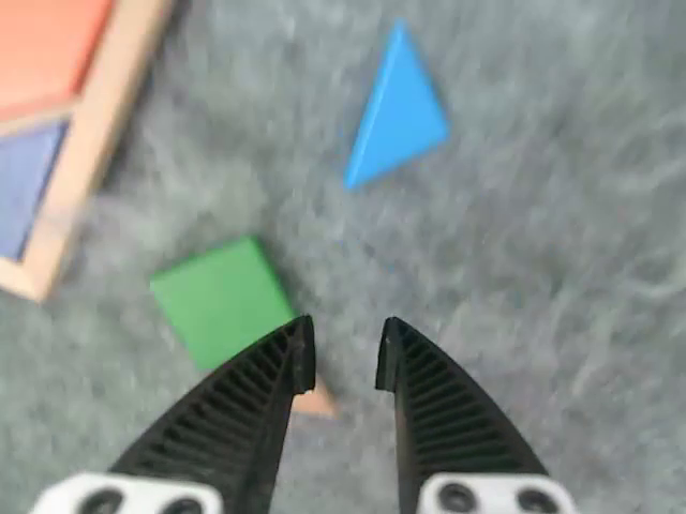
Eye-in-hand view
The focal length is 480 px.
**Compute the depth of the green square at (223, 299) in camera coordinates.**
Approx. 14.8 cm.

**What distance separates the blue triangle at (399, 111) from the camera?**
Approx. 13.2 cm.

**What distance separates the spot at (583, 333) from the camera?**
Approx. 16.5 cm.

**how far away is the spot at (554, 356) from the camera in this shot**
Approx. 16.8 cm.

**Which one is closer to the lens, the spot at (471, 293) or the spot at (340, 93), in this image?**
The spot at (340, 93).

**Depth order question: does the spot at (384, 202) come after the spot at (386, 448) going away from the camera? Reply YES or NO.**
NO.

**What's the range from the camera to the spot at (311, 19)?**
Approx. 13.1 cm.

